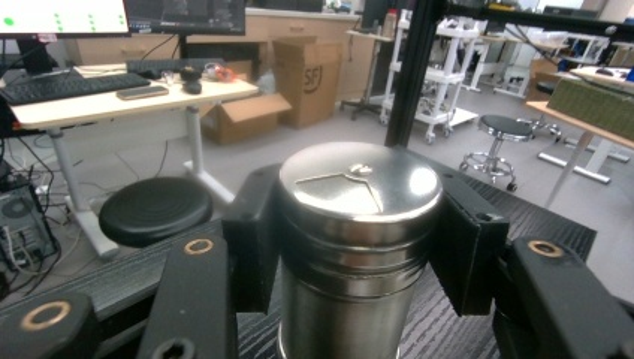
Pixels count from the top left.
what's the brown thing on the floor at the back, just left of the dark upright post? a tall cardboard box
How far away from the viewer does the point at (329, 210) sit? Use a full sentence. The estimated depth of the point at (329, 210) from the camera is 0.07 metres.
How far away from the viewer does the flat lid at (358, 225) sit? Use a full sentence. The depth at the flat lid at (358, 225) is 0.06 metres.
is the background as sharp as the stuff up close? no, the background looks softer and a bit blurry.
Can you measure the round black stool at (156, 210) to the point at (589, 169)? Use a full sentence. The distance of the round black stool at (156, 210) from the point at (589, 169) is about 2.99 metres.
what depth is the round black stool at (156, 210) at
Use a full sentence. The distance between the lens and the round black stool at (156, 210) is 0.93 metres.
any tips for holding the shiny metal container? grip it evenly around its sides and keep it upright, since the smooth metal could slip.
